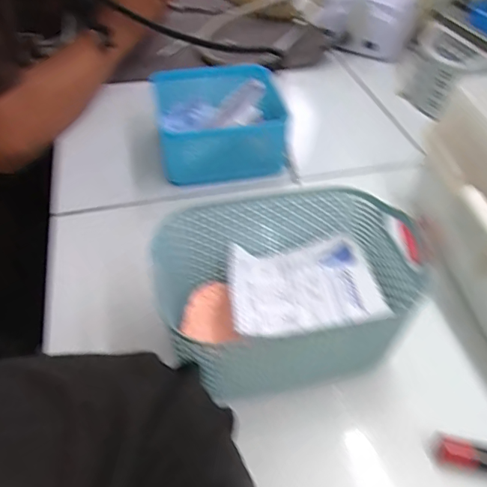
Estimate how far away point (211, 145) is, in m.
0.476
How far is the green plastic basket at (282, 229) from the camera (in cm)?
33.3
